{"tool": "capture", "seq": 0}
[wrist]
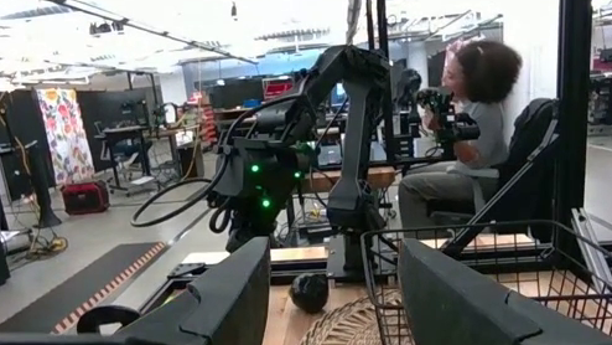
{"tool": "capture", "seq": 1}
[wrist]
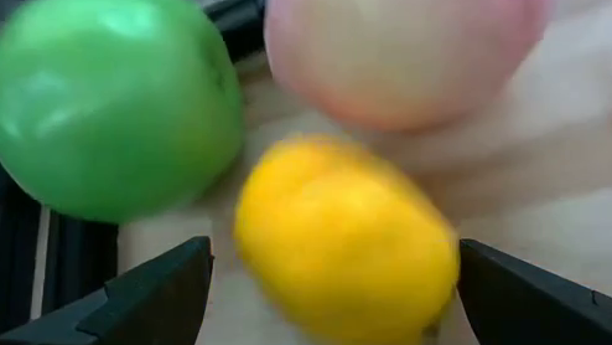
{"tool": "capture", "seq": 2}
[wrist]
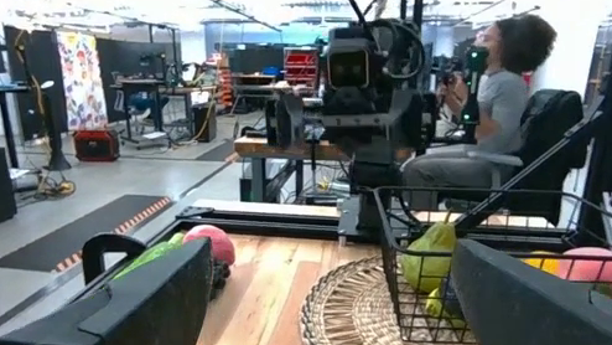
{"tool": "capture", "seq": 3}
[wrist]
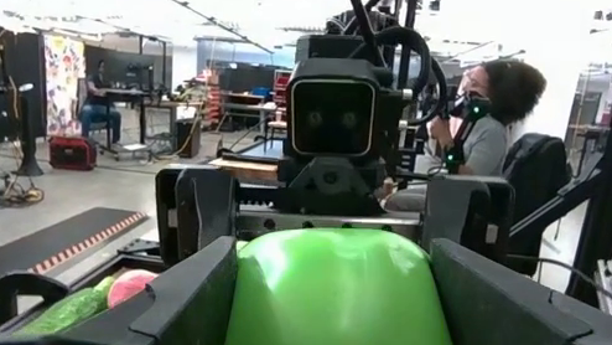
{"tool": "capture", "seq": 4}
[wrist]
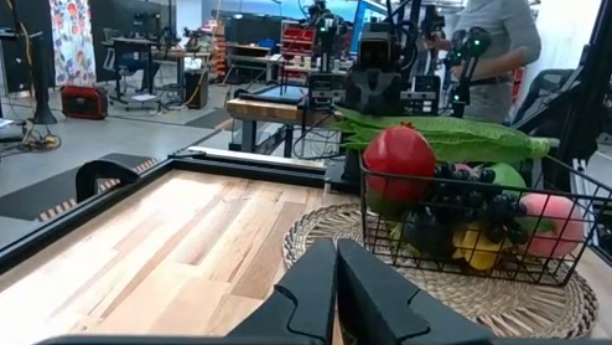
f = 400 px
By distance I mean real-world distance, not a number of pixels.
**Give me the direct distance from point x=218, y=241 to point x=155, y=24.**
About 549 centimeters.

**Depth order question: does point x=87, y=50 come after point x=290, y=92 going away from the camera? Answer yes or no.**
Yes.

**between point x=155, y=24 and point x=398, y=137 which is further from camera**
Point x=155, y=24.

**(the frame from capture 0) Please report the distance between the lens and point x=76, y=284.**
About 285 centimeters.

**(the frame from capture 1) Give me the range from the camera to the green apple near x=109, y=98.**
About 11 centimeters.

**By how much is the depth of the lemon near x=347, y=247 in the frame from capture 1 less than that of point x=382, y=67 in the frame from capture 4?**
53 centimeters.

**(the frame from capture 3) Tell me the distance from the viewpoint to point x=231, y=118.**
About 556 centimeters.

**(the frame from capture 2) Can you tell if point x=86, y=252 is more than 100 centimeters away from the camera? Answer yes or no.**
No.

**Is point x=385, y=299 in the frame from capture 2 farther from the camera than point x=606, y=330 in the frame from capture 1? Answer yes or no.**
Yes.

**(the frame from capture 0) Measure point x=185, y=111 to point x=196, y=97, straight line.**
About 26 centimeters.

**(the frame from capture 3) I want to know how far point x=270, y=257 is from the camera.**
About 10 centimeters.

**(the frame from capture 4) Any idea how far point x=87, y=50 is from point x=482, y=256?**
About 586 centimeters.

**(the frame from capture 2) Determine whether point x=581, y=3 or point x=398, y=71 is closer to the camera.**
Point x=398, y=71.

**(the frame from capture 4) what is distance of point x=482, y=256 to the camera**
About 47 centimeters.

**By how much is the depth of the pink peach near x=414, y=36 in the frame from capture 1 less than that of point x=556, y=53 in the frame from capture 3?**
468 centimeters.

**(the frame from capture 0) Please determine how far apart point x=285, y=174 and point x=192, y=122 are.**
About 526 centimeters.

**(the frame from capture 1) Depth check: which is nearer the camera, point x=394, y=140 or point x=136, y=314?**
Point x=136, y=314.

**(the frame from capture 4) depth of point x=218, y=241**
About 52 centimeters.

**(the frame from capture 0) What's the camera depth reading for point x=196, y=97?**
About 544 centimeters.

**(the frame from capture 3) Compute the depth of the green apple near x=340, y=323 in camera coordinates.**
About 9 centimeters.

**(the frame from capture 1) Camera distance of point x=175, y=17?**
About 12 centimeters.

